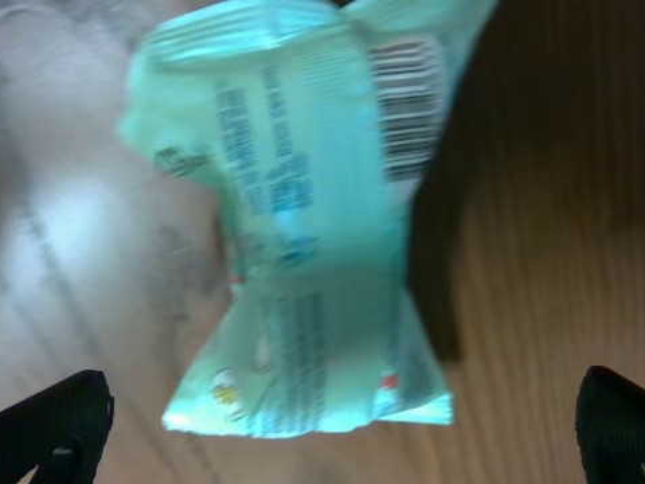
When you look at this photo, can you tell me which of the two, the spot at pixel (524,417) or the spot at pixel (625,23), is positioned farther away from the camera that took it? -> spot at pixel (524,417)
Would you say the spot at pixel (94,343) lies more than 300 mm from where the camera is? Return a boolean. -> False
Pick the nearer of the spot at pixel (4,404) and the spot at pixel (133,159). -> spot at pixel (133,159)
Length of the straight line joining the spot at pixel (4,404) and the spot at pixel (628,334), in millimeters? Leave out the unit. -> 217
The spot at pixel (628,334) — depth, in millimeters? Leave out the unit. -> 153
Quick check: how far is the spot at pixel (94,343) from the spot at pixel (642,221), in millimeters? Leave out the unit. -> 174
